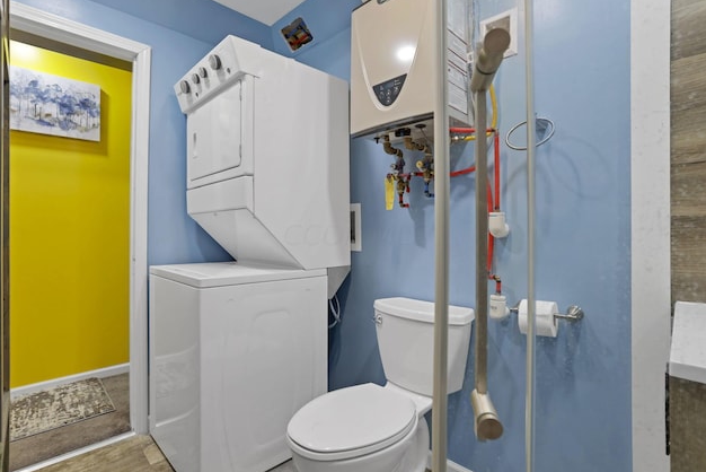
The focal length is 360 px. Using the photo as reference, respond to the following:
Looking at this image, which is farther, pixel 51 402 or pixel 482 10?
pixel 51 402

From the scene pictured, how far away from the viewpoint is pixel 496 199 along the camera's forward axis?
31.7 inches

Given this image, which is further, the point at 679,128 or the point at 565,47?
the point at 565,47

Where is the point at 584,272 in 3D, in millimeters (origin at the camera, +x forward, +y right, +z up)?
(1192, 769, -121)

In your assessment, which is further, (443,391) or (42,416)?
(42,416)

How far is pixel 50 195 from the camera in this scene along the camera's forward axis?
8.41 feet

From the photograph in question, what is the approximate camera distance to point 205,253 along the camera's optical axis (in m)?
2.31

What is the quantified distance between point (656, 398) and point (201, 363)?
154 cm

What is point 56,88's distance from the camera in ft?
8.38

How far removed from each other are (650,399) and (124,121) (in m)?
3.55

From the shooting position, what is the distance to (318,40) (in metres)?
2.28

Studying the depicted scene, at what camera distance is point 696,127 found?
0.96 meters

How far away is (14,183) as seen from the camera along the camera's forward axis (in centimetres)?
244

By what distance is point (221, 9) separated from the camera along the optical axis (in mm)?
2299

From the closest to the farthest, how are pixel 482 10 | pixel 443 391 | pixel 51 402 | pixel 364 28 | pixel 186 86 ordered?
pixel 443 391, pixel 482 10, pixel 364 28, pixel 186 86, pixel 51 402

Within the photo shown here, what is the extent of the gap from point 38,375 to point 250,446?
6.45ft

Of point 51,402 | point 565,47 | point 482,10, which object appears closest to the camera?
point 482,10

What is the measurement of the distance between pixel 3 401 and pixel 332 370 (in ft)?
5.33

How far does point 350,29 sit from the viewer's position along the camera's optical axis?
2.07m

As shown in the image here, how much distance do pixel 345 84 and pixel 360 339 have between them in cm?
143

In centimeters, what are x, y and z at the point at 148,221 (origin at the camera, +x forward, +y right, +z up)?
(206, -117, 8)

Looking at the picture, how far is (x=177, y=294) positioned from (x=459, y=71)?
150 centimetres

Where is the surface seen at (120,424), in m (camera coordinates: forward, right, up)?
(2.08, -1.34, -1.08)
